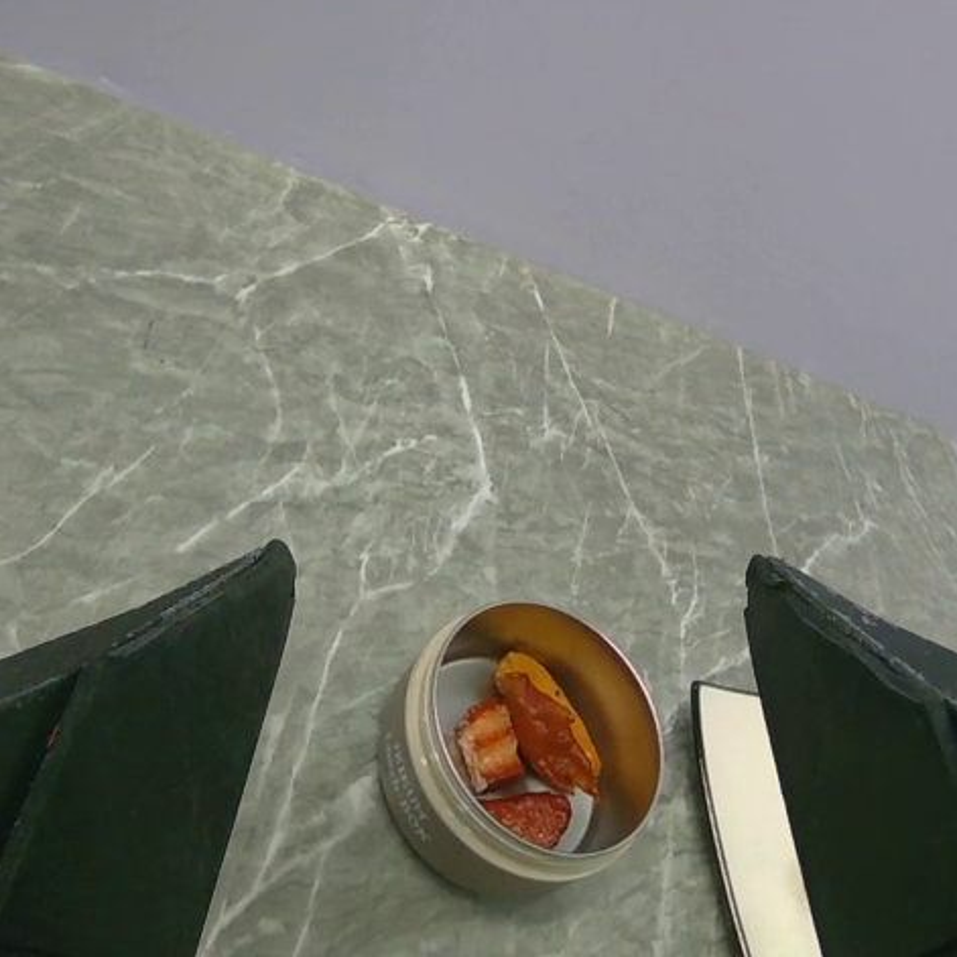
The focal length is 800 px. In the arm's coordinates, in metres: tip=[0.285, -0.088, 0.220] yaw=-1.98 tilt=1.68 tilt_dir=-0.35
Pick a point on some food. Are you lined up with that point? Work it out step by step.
Food: at (484, 734)
Where the gripper would land if lowered vertically: (223, 899)
Offset right in the picture ≈ 0.081 m
Offset up in the picture ≈ 0.072 m
Picture right, in the arm's axes = (cos(yaw), sin(yaw)) = (cos(-1.98), sin(-1.98)) = (-0.398, -0.917)
Picture up, in the arm's axes = (-sin(yaw), cos(yaw)) = (0.917, -0.398)
Move = offset right × picture right + offset up × picture up = 0.081 × (-0.398, -0.917) + 0.072 × (0.917, -0.398) = (0.034, -0.103) m
New position = tip + move = (0.285, -0.088) + (0.034, -0.103) = (0.319, -0.191) m
Length of the move = √(0.034² + (-0.103)²) = 0.108 m
Lined up (within 0.02 m)? 0.108 ≥ 0.02, so no
